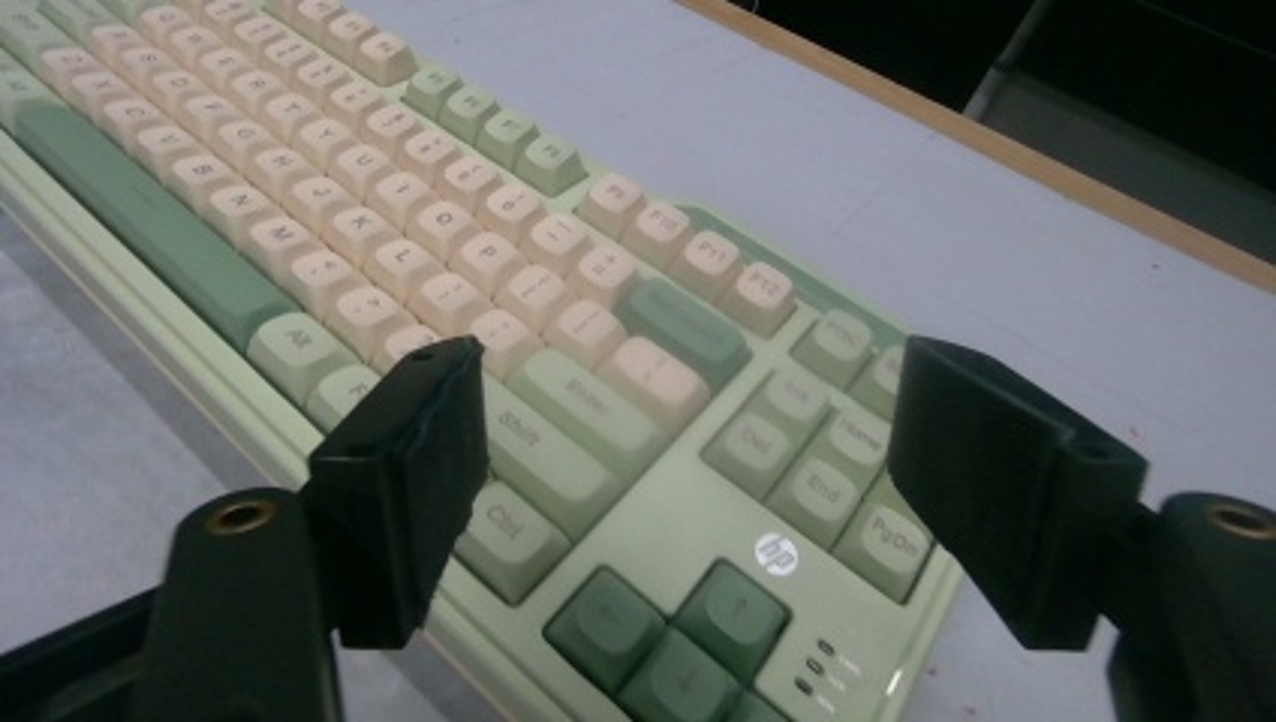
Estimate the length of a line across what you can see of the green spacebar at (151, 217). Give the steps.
Real size ~ 1.7 cm
Edges: (128, 244), (170, 197)
Size in the image = sqrt((170 - 128)**2 + (244 - 197)**2) = 63 px
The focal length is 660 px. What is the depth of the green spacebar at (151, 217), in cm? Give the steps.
Depth = focal length * real size / size in the image = 660 * 1.7 / 63 = 17.8 cm
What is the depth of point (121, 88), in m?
0.209
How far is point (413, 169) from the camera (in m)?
0.211
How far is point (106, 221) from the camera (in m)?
0.183
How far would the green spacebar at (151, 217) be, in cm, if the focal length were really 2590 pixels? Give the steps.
Depth = focal length * real size / size in the image = 2590 * 1.7 / 63 = 69.9 cm
